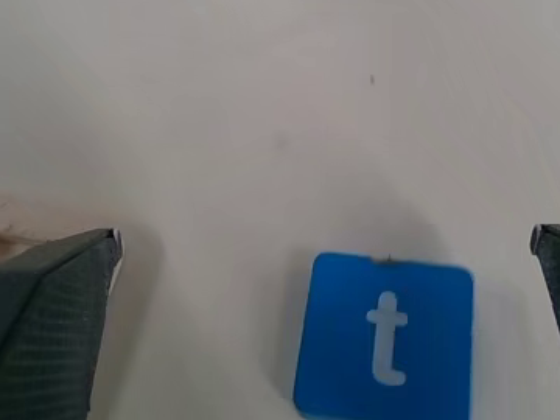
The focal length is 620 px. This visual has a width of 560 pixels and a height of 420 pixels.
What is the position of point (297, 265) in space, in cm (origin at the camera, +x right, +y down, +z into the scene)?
(0.4, 1.2, 13.6)

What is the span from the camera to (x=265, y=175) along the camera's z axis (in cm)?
14.6

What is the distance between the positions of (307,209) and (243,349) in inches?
1.37

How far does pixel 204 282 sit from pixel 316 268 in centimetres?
2.7

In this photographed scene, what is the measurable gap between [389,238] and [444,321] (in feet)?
0.09

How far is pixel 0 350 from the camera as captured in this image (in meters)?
0.06

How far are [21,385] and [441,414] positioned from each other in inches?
2.84

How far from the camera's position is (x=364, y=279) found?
12.1cm

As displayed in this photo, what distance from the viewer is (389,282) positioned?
0.394 feet

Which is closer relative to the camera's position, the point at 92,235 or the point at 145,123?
the point at 92,235

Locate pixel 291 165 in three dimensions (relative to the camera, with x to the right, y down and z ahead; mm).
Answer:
(3, -11, 147)

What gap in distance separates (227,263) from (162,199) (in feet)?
0.07

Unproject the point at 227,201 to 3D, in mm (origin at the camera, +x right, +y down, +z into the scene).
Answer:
(-12, -2, 143)

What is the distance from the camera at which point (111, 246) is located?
0.10 m

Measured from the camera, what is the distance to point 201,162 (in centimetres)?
14.8

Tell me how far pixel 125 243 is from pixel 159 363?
2.9 centimetres

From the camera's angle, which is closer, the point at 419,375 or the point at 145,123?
the point at 419,375

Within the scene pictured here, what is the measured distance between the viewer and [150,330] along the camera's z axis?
131mm

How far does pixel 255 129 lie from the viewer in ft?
0.50

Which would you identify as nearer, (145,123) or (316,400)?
(316,400)

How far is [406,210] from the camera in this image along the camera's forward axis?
0.14 metres
